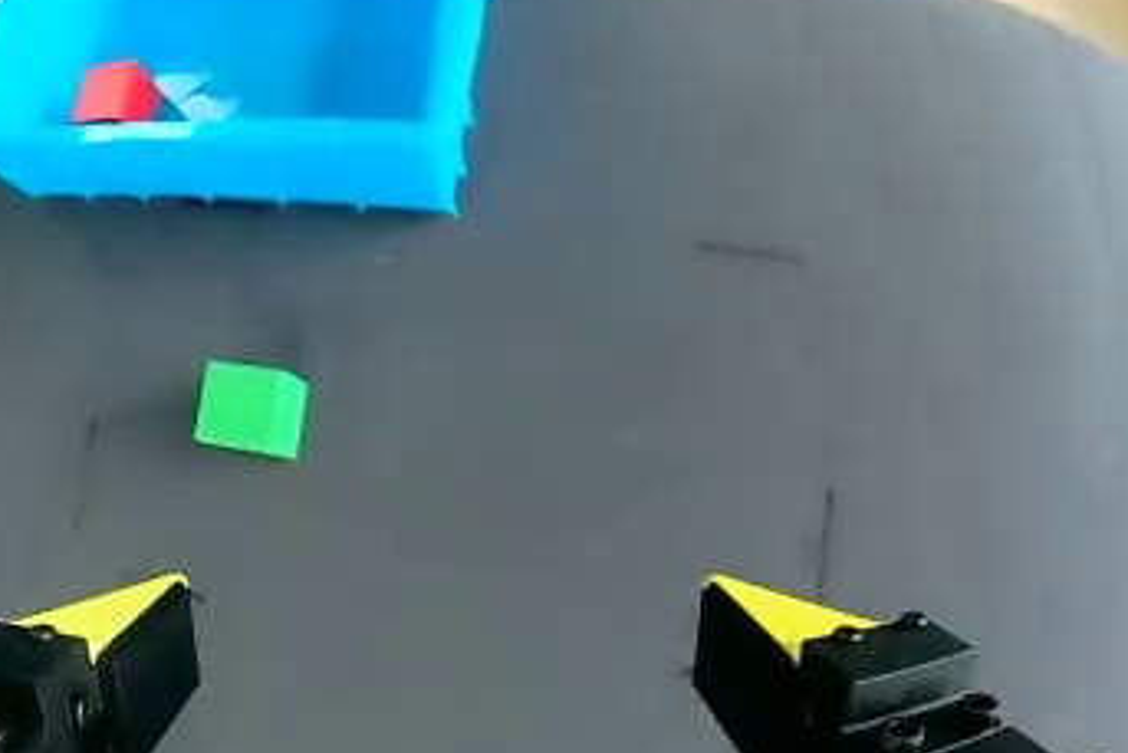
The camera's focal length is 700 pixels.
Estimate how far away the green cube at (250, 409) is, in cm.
24.7
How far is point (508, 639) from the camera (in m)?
0.238
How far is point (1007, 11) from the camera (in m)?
0.270
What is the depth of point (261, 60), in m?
0.296
